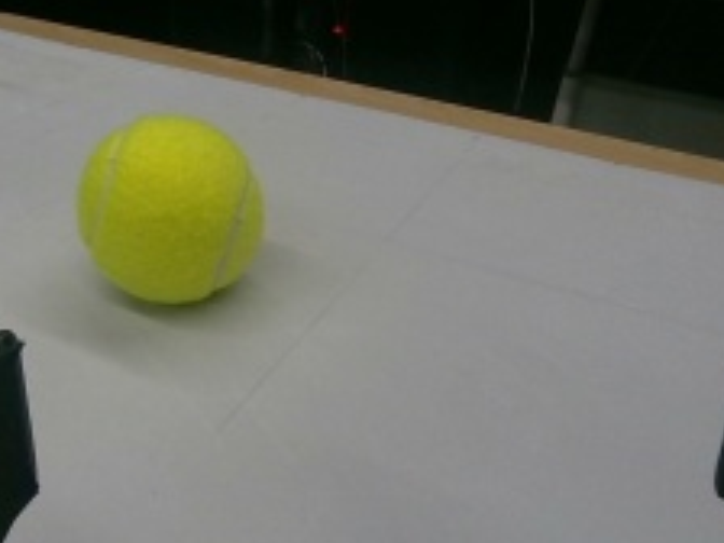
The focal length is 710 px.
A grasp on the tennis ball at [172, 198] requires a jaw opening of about 2.4 in.
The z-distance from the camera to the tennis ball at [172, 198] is 8.8 in.
